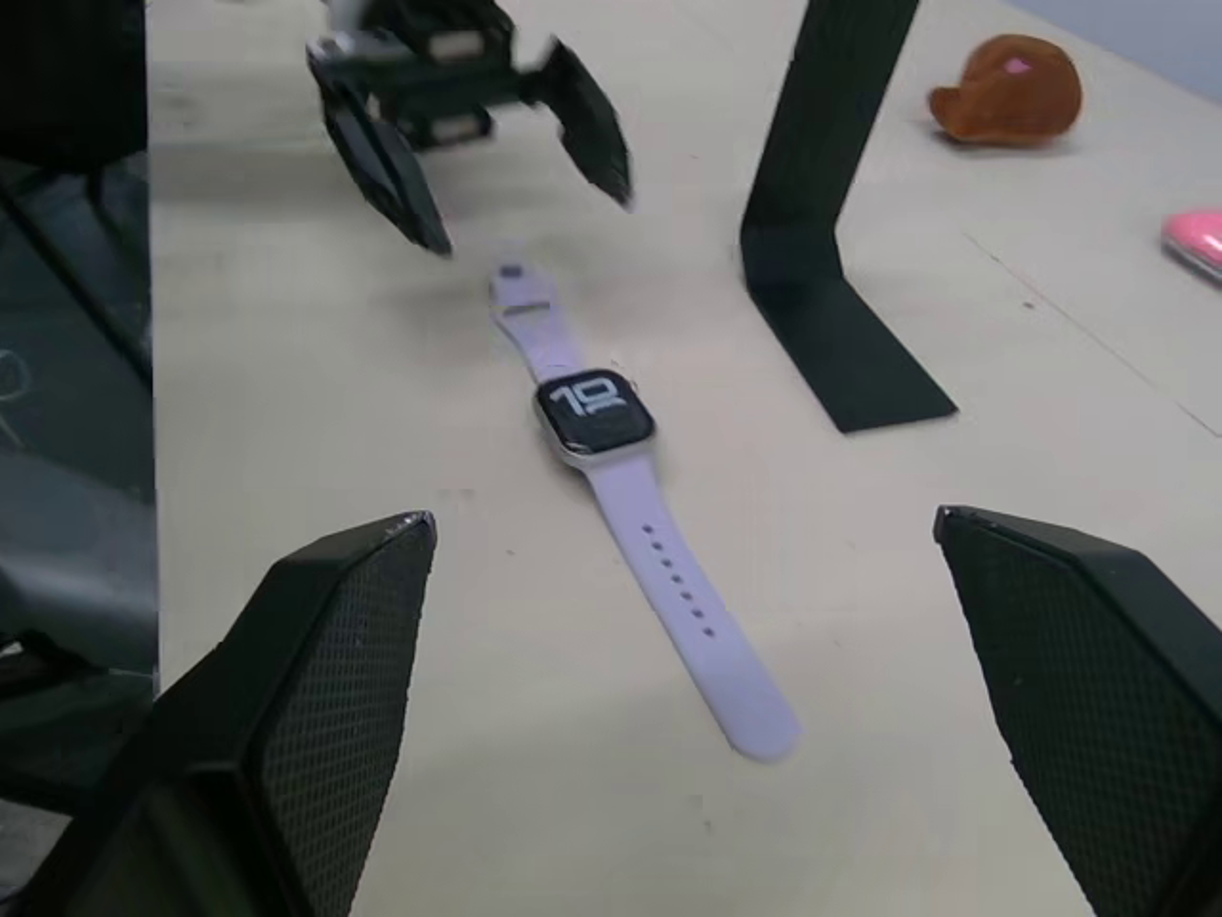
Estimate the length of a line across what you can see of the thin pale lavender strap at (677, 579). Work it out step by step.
Actual span ≈ 10.2 cm
Endpoints: (612, 463), (778, 757)
Span in pixels = sqrt((778 - 612)^2 + (757 - 463)^2) = 338 px
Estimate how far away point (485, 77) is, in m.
0.288
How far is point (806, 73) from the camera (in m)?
0.285
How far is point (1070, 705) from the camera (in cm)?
7.4
